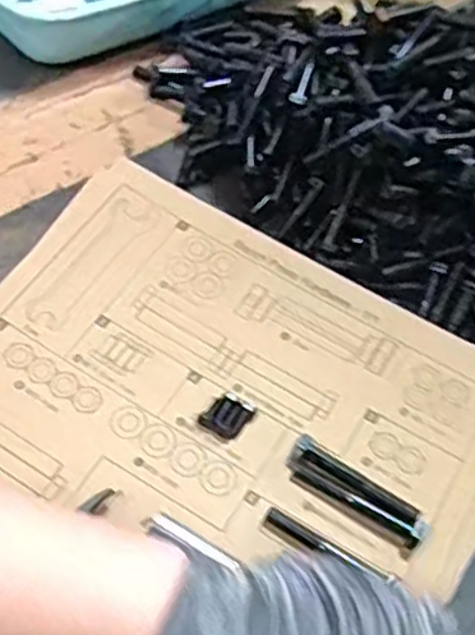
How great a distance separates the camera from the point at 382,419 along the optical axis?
18.38 inches

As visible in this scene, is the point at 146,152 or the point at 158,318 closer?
the point at 158,318

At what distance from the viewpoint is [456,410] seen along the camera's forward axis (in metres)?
0.478

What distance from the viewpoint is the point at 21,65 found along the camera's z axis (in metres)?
0.644

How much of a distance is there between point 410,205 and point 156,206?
0.171m

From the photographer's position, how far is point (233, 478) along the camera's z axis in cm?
42.7

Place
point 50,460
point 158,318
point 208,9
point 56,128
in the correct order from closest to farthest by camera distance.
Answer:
1. point 50,460
2. point 158,318
3. point 56,128
4. point 208,9

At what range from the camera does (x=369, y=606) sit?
0.289 metres

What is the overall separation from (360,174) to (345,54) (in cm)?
8.1

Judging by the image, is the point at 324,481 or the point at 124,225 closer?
the point at 324,481

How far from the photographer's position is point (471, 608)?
438 millimetres

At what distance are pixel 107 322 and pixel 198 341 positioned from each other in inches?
2.23

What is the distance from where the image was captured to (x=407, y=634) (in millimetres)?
285

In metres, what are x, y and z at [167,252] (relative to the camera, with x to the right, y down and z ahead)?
(-0.046, -0.041, 0.508)

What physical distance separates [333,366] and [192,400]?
0.304 feet

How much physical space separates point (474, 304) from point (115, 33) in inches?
14.44

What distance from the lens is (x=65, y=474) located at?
1.348 ft

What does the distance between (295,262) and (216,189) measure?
10.6cm

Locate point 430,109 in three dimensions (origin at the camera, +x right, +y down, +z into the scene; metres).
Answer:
(0.121, -0.130, 0.527)

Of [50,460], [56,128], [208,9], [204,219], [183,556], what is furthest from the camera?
[208,9]

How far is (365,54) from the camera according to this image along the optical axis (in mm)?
549

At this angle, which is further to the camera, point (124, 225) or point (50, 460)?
point (124, 225)

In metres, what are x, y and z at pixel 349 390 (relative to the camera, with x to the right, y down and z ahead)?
(0.066, 0.045, 0.475)
